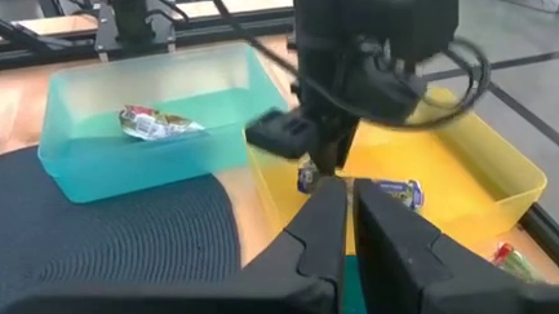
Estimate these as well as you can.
I need the actual distance from point (378, 303) to point (473, 246), not the on-screen one. Measure in centimeters.
36.4 cm
Find the distance between point (378, 303) and the camera. Measure in centimeters.
8.4 cm
What is the distance between the camera and point (520, 13) (centimeters)?
287.6 cm
Determine whether point (417, 135) is located at a distance greater than 42 cm from the camera. Answer yes or no.
yes
What's the distance to point (473, 246) from the camera position (centimeters)?
40.0 cm
